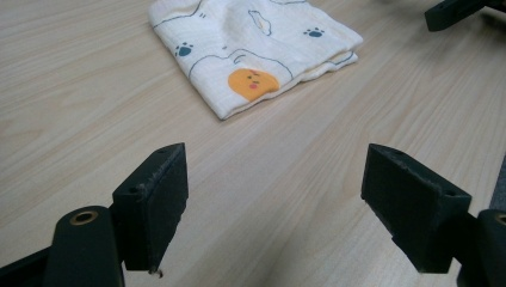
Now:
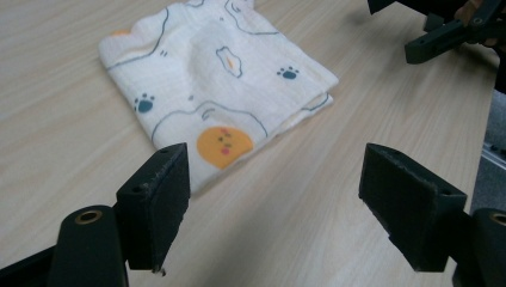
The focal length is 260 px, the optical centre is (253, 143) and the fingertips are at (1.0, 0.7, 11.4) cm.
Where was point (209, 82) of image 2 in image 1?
[241, 35]
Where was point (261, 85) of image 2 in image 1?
[289, 41]
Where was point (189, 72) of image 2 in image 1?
[223, 30]
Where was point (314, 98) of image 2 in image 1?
[338, 53]
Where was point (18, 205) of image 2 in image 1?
[77, 118]
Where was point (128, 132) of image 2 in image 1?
[169, 74]
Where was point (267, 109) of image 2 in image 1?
[294, 58]
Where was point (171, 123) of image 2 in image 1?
[206, 63]
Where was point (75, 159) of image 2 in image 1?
[124, 90]
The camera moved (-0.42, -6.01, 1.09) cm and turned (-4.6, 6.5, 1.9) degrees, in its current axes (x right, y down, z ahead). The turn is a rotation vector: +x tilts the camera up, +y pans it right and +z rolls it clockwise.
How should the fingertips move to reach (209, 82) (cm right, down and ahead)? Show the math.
In image 1: (241, 35)
Lens distortion: small
Corrected for the turn = (241, 35) rotated by (4.6, -6.5, -1.9) degrees = (206, 9)
Parallax in y = 9 - 82 = -73 px
Pixels from centre = 9 - 143 = -134 px
Depth = (focal length × move down - pixels from centre × move ahead) / parallax = (260 × (-6.01) - (-134) × 1.09) / (-73) = (-1562.6 - (-146.06)) / (-73) = -1416.54 / (-73) = 19.4 cm
Right of the camera = (x - centre x) × depth / focal length = (209 - 253) × 19.4 / 260 = -3.3 cm
Down from the camera = (y - centre y) × depth / focal length = (82 - 143) × 19.4 / 260 = -4.6 cm
Offset = (right, down, depth) - fingertips = (-3.3, -4.6, 19.4) - (1.0, 0.7, 11.4) = (-4.3, -5.3, 8.0) cm
Would closing now pinch that exact spot? no
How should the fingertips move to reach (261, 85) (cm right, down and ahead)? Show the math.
In image 1: (289, 41)
Lens distortion: small
Corrected for the turn = (289, 41) rotated by (4.6, -6.5, -1.9) degrees = (256, 16)
Parallax in y = 16 - 85 = -69 px
Pixels from centre = 16 - 143 = -127 px
Depth = (focal length × move down - pixels from centre × move ahead) / parallax = (260 × (-6.01) - (-127) × 1.09) / (-69) = (-1562.6 - (-138.43)) / (-69) = -1424.17 / (-69) = 20.6 cm
Right of the camera = (x - centre x) × depth / focal length = (261 - 253) × 20.6 / 260 = 0.6 cm
Down from the camera = (y - centre y) × depth / focal length = (85 - 143) × 20.6 / 260 = -4.6 cm
Offset = (right, down, depth) - fingertips = (0.6, -4.6, 20.6) - (1.0, 0.7, 11.4) = (-0.4, -5.3, 9.2) cm
Would closing now pinch that exact spot? no
